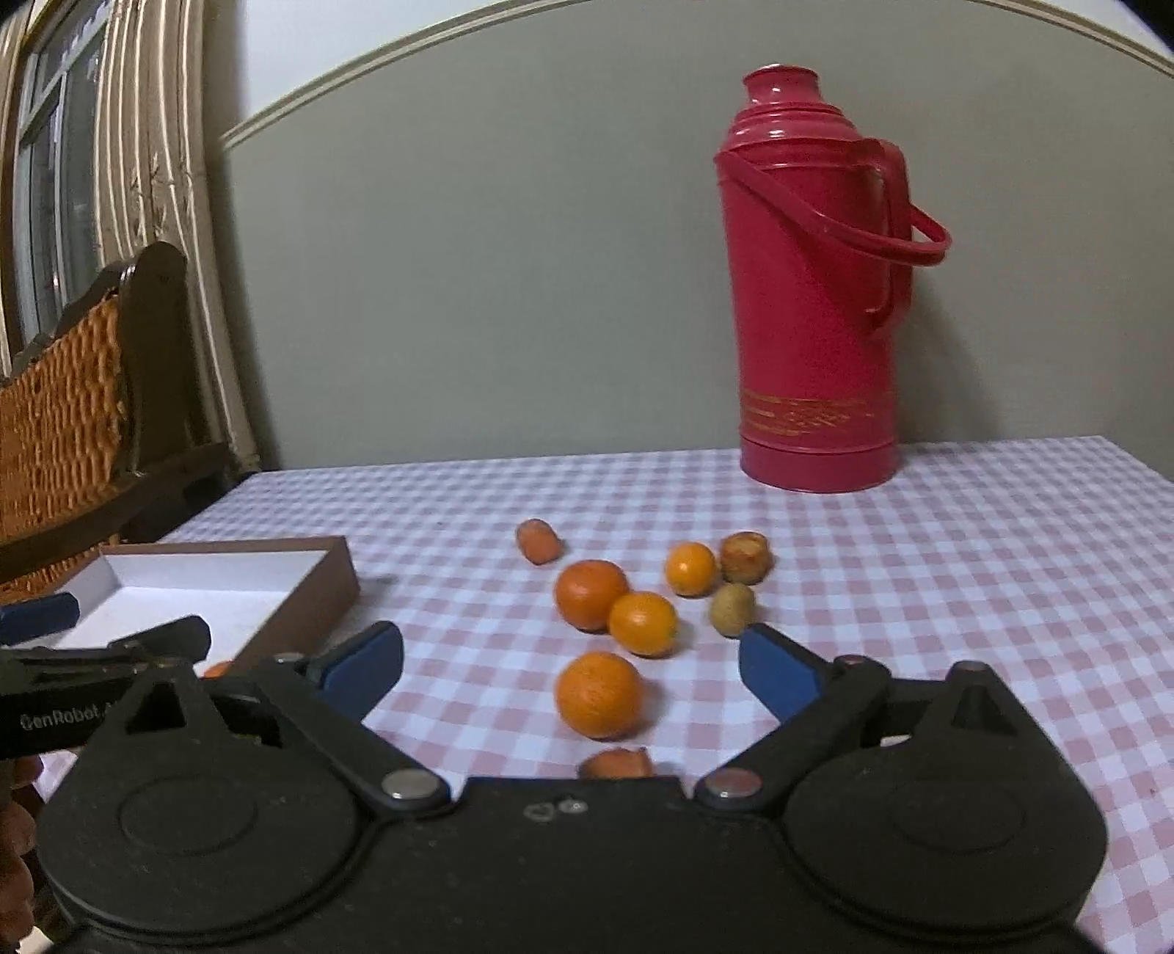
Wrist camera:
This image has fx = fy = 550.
### Width of the orange @ (600, 694) please.
Around 41 millimetres

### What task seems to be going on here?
Someone seems to be using grippers to pick up the small items on the table and put them in a box.

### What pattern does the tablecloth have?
It has a checked pattern in white and a pale pinkish purple.

### What distance is there between the box @ (243, 588) and the lone small fruit @ (540, 540)?
Around 248 millimetres

### Check which of the lone small fruit @ (540, 540) and the orange @ (600, 694) is farther from the camera.
The lone small fruit

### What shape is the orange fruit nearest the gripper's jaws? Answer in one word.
Round

